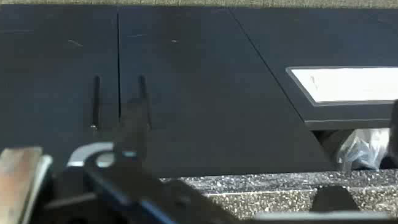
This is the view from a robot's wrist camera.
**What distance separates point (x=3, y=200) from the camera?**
99 mm.

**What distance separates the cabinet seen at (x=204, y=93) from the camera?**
817 mm.

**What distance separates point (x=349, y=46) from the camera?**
1072 mm.

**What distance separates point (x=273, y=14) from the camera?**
1246 mm.

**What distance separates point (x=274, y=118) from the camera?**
762 mm.

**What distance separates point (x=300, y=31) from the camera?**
1143 mm.

